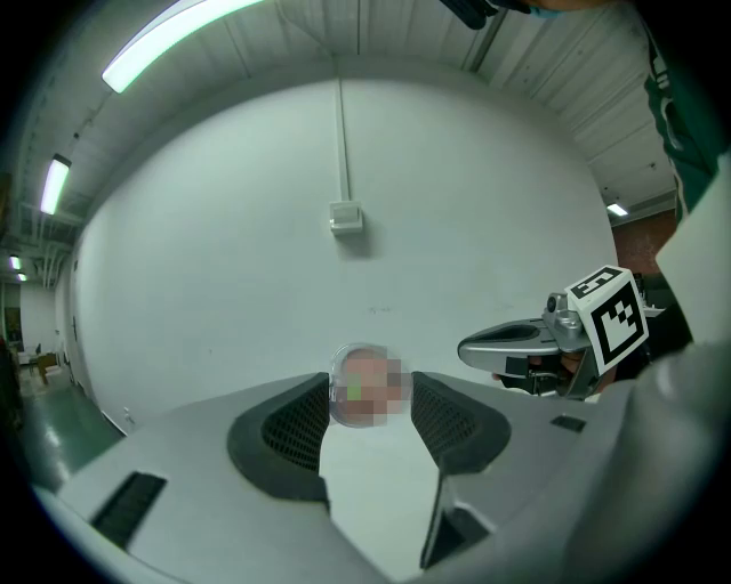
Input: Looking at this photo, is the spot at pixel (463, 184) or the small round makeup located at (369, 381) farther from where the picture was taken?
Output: the spot at pixel (463, 184)
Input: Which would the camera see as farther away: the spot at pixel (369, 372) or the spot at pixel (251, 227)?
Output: the spot at pixel (251, 227)
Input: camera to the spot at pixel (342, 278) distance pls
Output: 47.8 centimetres
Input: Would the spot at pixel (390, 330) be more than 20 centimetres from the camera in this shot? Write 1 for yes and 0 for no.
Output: 1
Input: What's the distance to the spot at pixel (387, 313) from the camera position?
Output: 47.7 centimetres
